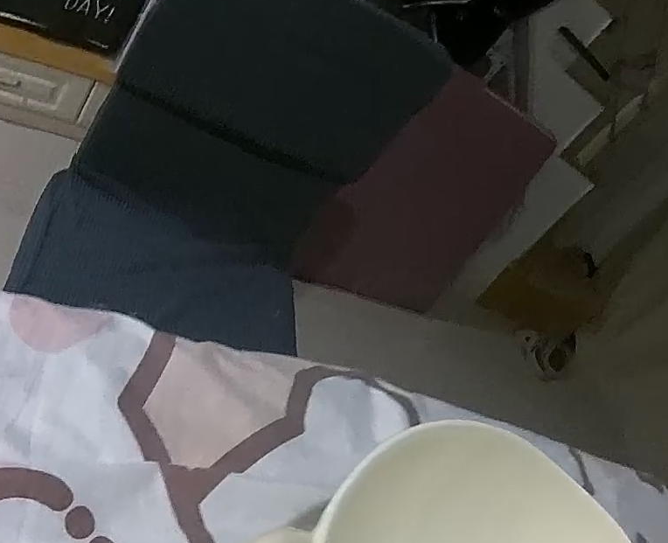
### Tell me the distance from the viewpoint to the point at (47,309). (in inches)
10.9 inches

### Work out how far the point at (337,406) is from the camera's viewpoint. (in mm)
349 millimetres

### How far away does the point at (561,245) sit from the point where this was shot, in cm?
305.3 centimetres

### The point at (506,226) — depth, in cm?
237.5 centimetres

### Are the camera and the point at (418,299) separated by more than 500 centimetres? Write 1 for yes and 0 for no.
0

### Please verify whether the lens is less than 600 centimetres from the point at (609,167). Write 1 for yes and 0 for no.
1

